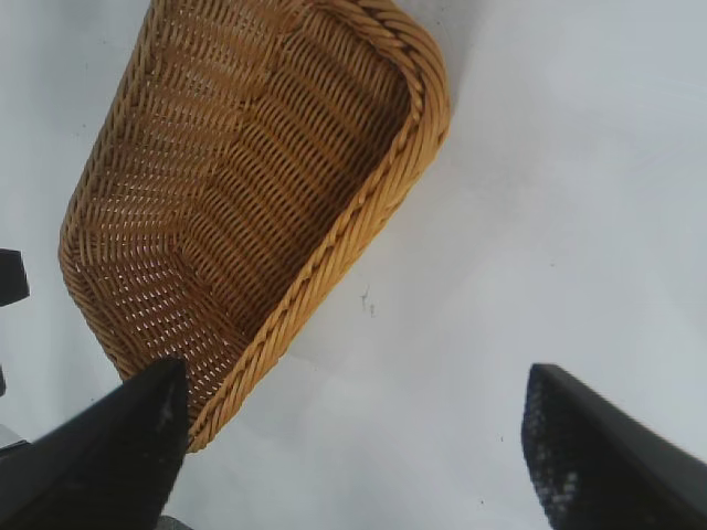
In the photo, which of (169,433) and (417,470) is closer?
(169,433)

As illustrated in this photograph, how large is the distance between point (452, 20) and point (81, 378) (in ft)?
1.401

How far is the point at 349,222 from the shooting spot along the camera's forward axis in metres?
0.275

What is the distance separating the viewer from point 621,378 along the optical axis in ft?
0.914

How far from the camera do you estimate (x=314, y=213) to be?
1.174ft

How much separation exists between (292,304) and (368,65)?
0.482ft

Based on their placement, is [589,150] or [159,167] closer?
[589,150]

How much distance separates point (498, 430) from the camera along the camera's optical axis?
0.310 m

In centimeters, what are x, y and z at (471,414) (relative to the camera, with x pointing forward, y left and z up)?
(31.8, -6.4, -9.1)

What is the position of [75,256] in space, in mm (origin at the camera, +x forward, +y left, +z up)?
(372, 183, -3)

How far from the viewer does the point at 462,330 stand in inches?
12.50

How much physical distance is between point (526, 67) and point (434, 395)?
0.611 feet

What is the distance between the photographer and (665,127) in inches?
10.30

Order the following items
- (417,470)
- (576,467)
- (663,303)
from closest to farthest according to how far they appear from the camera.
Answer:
(576,467)
(663,303)
(417,470)

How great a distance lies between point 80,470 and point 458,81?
27.9 centimetres

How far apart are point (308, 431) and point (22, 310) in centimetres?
34.1

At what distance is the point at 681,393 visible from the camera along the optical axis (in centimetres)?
26.6

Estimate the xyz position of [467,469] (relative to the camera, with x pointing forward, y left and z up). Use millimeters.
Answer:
(321, -62, -123)

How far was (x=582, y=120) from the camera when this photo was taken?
27.9 centimetres

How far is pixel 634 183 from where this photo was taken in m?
0.270

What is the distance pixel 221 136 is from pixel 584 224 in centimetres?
23.5

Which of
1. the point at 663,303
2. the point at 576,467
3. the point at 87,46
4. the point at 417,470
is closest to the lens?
the point at 576,467
